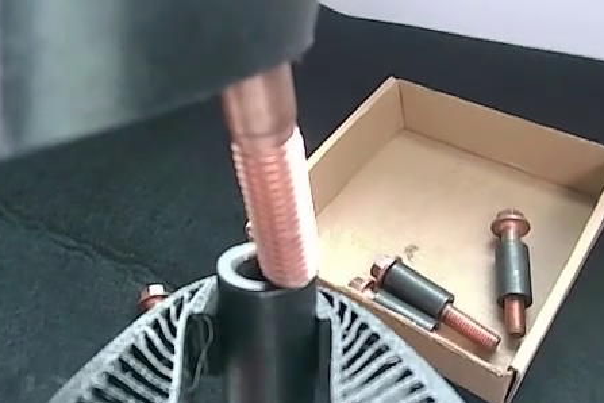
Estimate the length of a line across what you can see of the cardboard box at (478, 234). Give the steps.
True span ≈ 15.7 cm
Opposite edges: (317, 148), (570, 283)
Apparent span = √((570 − 317)² + (283 − 148)²) = 287 px
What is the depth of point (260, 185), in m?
0.107
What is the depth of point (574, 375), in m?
0.300
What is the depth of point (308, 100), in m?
0.470
